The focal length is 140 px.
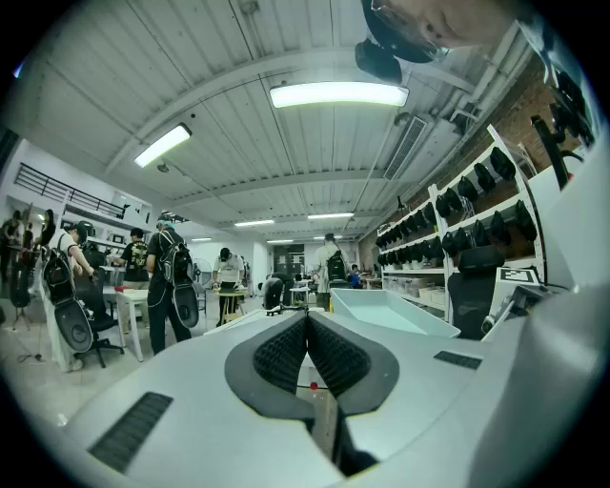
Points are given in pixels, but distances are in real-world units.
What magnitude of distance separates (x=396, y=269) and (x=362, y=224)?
3.14m

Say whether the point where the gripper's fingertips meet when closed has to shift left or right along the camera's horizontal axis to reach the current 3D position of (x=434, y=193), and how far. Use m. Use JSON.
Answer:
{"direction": "right", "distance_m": 1.645}

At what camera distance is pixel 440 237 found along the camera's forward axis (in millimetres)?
1393

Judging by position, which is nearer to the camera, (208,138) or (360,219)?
(208,138)

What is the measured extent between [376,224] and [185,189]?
6.15 metres

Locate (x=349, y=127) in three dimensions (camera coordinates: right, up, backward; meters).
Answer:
(0.624, 1.679, -1.719)

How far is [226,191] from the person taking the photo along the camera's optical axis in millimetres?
2979

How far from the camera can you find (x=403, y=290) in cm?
238.3

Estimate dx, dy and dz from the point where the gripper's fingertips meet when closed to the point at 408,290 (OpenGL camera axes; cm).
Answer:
(183.2, -80.3, -210.6)

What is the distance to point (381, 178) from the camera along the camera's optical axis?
2.62 m

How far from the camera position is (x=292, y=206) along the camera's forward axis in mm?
4395

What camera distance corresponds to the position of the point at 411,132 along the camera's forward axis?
1.42 metres

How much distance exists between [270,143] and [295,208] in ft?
8.49

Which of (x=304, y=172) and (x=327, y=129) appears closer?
(x=327, y=129)

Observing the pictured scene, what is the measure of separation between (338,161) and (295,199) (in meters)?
1.76

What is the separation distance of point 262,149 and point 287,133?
0.52m

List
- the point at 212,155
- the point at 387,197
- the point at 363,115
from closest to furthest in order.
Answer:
1. the point at 363,115
2. the point at 212,155
3. the point at 387,197

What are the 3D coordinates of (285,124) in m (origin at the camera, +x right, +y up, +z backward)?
(-0.290, 1.661, -1.677)

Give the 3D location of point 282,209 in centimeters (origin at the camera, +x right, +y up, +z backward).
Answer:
(-75.9, 108.3, -453.5)

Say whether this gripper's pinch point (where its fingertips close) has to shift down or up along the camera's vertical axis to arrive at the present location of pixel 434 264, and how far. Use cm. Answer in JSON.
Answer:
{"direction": "down", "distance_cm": 30.8}

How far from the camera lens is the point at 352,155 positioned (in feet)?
7.62

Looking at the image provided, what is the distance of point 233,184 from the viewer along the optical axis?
3.00 meters

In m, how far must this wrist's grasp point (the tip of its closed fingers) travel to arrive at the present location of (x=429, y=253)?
2.24

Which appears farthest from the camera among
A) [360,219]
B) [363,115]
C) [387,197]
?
[360,219]

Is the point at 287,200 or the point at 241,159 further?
the point at 287,200

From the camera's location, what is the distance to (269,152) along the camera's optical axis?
2.21 metres

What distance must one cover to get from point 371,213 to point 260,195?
12.200ft
